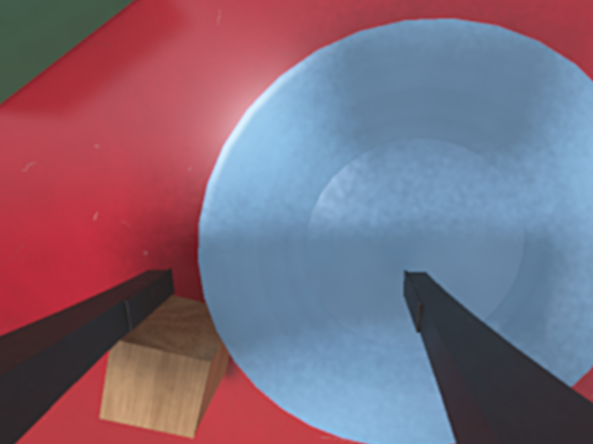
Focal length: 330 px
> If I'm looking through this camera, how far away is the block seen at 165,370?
12.2 cm.
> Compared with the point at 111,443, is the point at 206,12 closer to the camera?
Yes.
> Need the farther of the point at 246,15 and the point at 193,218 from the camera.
The point at 193,218.
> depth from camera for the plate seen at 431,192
12.1 cm.
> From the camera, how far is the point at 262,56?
12.2 cm.
